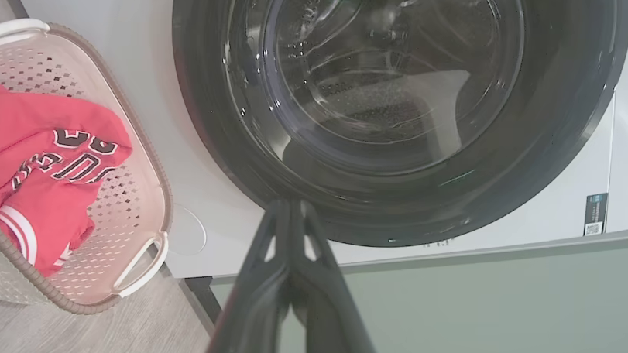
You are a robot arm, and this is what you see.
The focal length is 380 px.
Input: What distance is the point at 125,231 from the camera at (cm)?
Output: about 53.7 cm
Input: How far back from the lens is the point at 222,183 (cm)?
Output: about 58.6 cm
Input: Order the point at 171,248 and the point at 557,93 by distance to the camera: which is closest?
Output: the point at 557,93
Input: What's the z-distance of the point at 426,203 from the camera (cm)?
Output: about 51.7 cm
